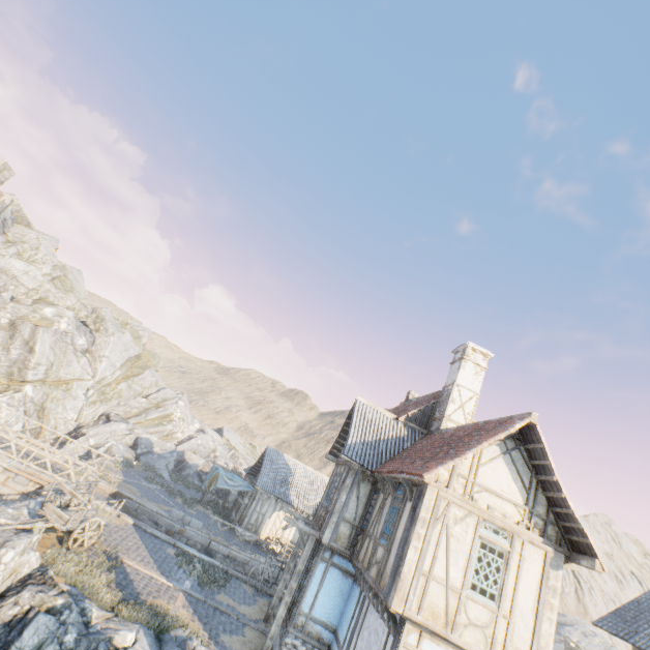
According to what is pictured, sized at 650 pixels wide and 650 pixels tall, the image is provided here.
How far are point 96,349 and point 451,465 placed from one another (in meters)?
39.8

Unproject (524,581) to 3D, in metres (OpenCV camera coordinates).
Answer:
(5.20, 6.70, 8.67)

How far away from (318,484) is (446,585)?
72.7 ft

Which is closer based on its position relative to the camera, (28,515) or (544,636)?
(544,636)

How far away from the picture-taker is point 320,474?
97.8ft

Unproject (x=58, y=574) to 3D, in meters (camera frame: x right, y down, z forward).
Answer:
(-8.14, 7.67, 10.09)

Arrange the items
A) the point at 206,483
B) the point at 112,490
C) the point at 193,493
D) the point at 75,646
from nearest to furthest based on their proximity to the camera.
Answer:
the point at 75,646
the point at 112,490
the point at 206,483
the point at 193,493

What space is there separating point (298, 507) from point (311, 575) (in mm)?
14769

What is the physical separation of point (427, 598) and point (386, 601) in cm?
103

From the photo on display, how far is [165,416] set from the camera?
37564 millimetres

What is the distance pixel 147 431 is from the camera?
34.7 meters

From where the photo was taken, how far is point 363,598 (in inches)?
425

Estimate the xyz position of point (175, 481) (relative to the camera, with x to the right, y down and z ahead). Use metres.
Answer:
(-13.70, 14.46, 30.33)

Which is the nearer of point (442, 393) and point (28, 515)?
point (28, 515)

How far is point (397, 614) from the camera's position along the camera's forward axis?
8124 millimetres

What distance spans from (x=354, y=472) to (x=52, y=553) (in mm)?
10498

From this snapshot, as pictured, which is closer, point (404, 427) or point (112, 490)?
point (404, 427)

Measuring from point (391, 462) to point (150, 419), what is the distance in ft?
106

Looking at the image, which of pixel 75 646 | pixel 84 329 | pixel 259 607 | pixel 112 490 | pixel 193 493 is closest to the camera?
pixel 75 646

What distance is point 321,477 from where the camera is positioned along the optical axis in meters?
29.7

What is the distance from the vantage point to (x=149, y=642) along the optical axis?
8.91 m

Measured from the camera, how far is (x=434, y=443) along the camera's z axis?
41.6 ft

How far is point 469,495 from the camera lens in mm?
9370
